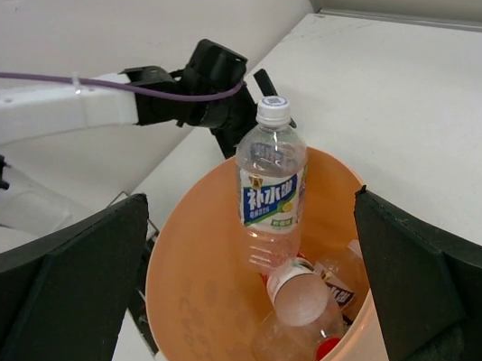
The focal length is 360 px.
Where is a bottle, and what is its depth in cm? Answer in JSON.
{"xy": [273, 152], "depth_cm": 33.3}
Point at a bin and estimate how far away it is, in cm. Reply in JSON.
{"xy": [208, 303], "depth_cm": 41.7}
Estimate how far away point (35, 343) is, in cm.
7.6
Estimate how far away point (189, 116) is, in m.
0.497
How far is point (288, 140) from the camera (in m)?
0.334
